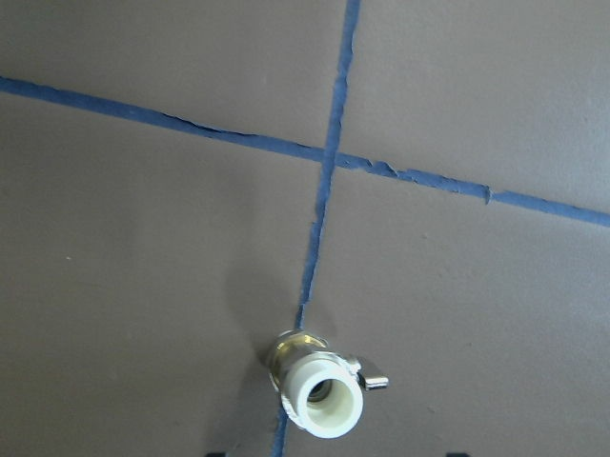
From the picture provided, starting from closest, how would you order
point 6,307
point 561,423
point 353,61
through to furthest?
point 6,307, point 353,61, point 561,423

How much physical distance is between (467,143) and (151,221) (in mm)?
236

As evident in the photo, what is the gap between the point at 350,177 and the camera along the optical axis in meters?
0.317

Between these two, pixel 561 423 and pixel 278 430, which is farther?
pixel 561 423

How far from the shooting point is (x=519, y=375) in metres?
0.337

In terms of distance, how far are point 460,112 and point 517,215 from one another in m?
0.090

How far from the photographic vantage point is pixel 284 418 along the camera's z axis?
30.3 cm

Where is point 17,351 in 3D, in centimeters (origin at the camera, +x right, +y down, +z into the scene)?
(-17.9, 7.5, 27.5)

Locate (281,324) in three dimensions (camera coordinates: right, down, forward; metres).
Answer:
(-0.016, 0.064, 0.305)

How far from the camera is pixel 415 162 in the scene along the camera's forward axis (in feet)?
1.073

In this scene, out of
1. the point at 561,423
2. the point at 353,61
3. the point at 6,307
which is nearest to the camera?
the point at 6,307

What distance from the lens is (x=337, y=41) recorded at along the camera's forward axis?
1.046 feet

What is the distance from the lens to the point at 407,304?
323 mm

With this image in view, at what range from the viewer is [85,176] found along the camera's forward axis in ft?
0.937

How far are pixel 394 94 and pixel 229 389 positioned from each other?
0.239 m

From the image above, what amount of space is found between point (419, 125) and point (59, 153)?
24.8 cm

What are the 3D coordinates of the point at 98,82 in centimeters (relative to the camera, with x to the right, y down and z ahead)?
(-13.5, -9.7, 28.9)

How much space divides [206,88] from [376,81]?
0.122m

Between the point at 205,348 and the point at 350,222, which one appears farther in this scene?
the point at 350,222

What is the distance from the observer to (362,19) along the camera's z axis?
32.3 cm

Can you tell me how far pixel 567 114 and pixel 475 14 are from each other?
0.355 feet

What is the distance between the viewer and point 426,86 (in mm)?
330

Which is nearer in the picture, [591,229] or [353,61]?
[353,61]
